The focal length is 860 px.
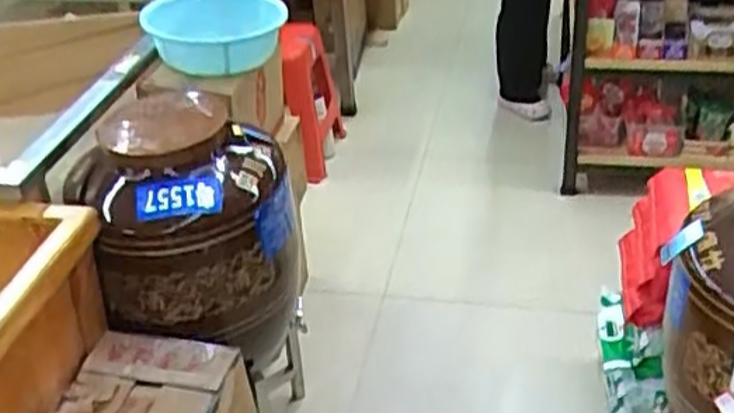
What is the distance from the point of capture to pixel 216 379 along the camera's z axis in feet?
4.939

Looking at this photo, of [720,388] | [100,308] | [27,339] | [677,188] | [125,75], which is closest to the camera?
[27,339]

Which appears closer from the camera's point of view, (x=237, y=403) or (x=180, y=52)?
(x=237, y=403)

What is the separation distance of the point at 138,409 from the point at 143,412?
1.2cm

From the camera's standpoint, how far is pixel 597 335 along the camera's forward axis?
90.71 inches

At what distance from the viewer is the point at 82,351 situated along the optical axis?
1552mm

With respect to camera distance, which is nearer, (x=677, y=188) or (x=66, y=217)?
(x=66, y=217)

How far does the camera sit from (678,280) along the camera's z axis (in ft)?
5.266

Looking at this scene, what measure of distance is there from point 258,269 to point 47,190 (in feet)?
1.429

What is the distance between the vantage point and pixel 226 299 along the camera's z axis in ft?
5.211

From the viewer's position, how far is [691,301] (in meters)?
1.521

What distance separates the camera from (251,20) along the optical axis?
2420mm

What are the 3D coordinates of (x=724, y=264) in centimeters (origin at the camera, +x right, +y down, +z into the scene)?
(61.4, 10.0, 145.8)

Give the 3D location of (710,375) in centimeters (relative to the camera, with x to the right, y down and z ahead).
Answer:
(58.7, 28.9, 145.5)

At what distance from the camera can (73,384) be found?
151.3cm

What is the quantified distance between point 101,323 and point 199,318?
0.634 ft

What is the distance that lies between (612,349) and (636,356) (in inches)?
6.02

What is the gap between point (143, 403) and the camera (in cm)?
150.3

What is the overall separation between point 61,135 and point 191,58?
36.7 cm

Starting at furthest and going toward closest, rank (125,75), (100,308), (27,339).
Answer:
(125,75), (100,308), (27,339)

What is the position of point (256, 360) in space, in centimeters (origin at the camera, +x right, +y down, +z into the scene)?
(-23.0, 31.9, 181.3)

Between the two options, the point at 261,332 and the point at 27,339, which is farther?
the point at 261,332

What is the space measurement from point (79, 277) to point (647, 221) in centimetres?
148.8
